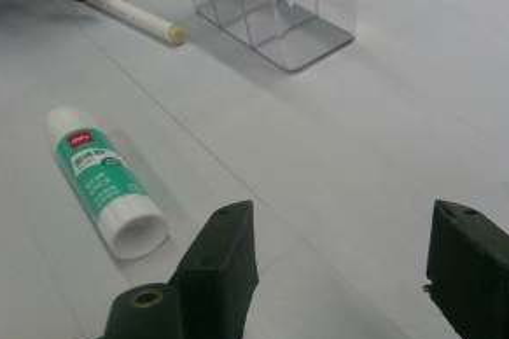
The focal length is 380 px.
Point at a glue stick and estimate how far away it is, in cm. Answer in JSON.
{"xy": [125, 214], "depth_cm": 15.4}
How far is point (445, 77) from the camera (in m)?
0.226
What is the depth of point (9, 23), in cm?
31.3
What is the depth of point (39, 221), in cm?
18.7
